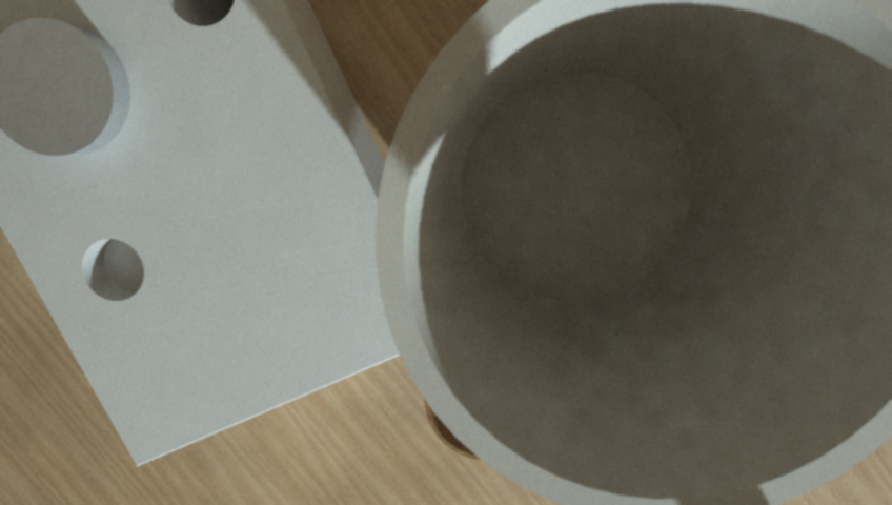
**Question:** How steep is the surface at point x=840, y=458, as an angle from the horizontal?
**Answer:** 0°

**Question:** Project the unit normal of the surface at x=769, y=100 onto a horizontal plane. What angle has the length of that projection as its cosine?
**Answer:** 3°

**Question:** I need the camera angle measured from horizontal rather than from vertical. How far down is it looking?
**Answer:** 79°

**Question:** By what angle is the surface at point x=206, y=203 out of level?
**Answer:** 0°

